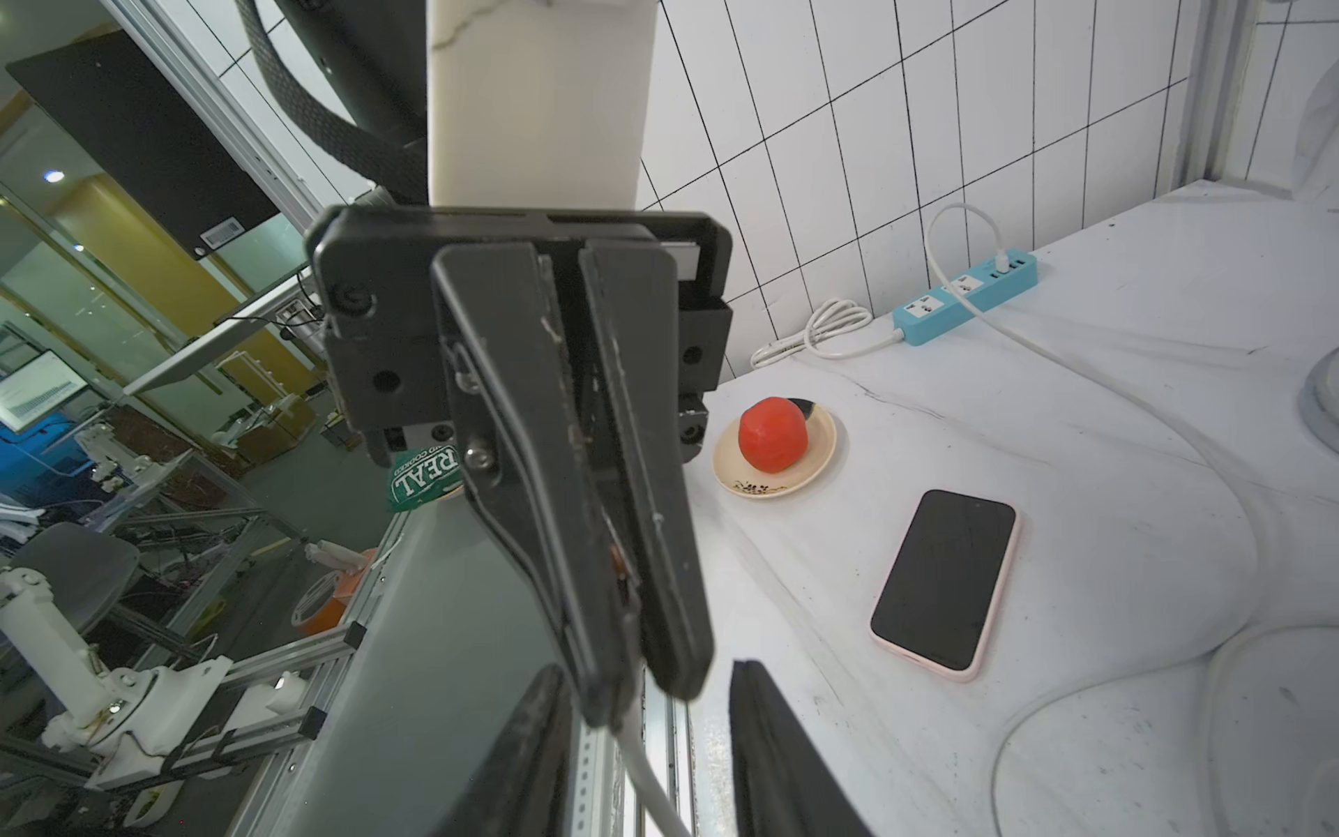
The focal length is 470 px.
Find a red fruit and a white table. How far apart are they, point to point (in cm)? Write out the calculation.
Red fruit: pixel (775, 450), depth ≈ 53.8 cm
White table: pixel (1082, 559), depth ≈ 36.0 cm
Difference across the image ≈ 20.2 cm
Depth difference = 53.8 − 36.0 = 17.8 cm
Distance = √(difference across the image² + depth difference²) = √(20.2² + 17.8²) = 26.9 cm
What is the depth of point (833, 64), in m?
0.556
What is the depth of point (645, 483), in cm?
8.3
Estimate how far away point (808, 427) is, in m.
0.582
